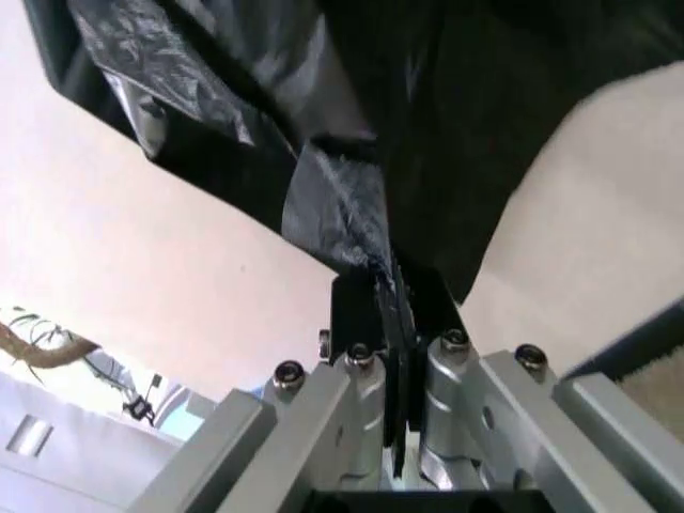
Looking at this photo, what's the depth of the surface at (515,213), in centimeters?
34.6 centimeters
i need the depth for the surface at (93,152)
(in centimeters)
36.8 centimeters
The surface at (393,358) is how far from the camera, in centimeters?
9.6 centimeters
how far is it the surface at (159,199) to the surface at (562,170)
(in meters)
0.417 meters
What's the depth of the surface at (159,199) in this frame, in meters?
0.393 meters
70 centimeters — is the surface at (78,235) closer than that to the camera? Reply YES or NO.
YES
